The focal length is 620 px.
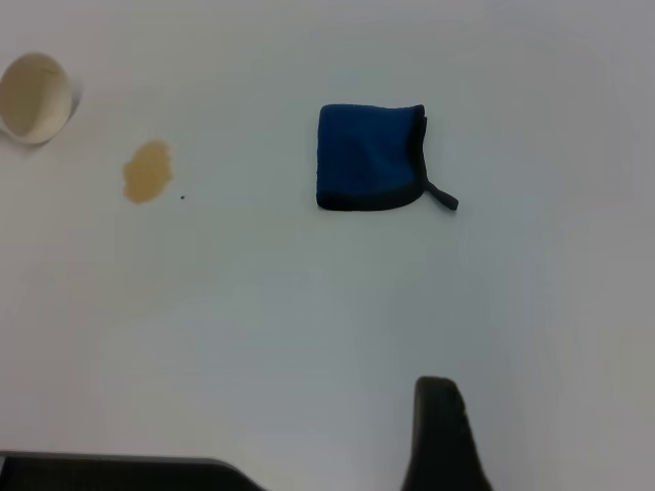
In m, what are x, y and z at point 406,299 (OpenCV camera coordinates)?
(0.072, 0.041, 0.528)

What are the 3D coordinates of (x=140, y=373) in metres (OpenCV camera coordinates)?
(-0.146, 0.099, 0.504)

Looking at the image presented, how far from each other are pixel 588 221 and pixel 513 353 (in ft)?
0.500

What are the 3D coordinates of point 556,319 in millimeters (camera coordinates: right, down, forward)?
(191, 56, 512)

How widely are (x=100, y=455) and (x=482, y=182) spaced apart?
403mm

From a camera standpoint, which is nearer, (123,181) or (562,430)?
(562,430)

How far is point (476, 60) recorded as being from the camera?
679 mm

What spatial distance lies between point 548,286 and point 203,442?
308mm

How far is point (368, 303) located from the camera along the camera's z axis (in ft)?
1.732

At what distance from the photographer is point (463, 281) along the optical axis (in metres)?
0.534

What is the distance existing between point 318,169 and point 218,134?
0.118 meters

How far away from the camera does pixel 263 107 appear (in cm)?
65.7

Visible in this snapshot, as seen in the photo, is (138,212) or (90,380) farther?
(138,212)

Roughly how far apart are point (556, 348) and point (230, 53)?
46.5 cm

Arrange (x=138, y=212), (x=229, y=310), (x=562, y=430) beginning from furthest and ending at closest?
1. (x=138, y=212)
2. (x=229, y=310)
3. (x=562, y=430)

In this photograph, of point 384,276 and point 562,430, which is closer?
point 562,430

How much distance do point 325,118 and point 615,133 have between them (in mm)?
284

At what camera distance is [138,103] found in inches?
26.31

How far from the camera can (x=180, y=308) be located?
53.4 cm

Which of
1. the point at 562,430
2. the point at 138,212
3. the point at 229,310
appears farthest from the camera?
the point at 138,212

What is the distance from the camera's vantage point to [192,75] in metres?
0.688

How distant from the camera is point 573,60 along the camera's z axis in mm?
672

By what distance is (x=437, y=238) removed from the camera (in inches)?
22.02
